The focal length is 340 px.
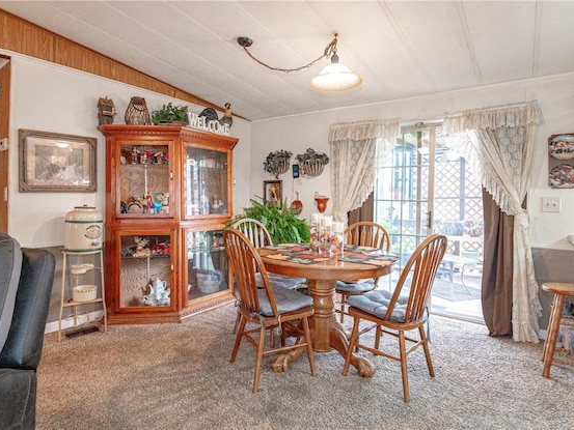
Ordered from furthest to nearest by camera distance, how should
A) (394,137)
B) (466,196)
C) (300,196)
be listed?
1. (466,196)
2. (300,196)
3. (394,137)

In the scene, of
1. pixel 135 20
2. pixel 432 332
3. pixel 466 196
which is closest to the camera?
pixel 135 20

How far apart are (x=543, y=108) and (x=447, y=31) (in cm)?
127

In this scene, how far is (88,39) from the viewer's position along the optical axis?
114 inches

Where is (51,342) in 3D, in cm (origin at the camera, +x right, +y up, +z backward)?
(-187, -101, -271)

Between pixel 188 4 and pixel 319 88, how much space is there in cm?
101

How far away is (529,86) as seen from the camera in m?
2.84

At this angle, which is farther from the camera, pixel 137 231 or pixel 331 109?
pixel 331 109

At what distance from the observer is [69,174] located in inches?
120

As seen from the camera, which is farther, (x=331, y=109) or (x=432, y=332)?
(x=331, y=109)

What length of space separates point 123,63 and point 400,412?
3.67m

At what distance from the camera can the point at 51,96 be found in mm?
2921

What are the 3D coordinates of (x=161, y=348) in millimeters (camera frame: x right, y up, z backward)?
(-958, -1022, -2595)

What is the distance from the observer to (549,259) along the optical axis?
281cm

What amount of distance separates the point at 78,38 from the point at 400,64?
272 cm

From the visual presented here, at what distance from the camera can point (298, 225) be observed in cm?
367

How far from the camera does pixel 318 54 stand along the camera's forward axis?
2.68 m

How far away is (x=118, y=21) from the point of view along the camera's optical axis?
8.31ft

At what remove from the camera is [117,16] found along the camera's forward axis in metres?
2.46

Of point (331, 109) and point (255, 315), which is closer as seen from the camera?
point (255, 315)

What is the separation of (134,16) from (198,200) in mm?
1710

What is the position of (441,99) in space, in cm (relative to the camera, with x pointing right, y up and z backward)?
(151, 113, -326)

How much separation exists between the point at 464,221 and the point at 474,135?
2.71 metres
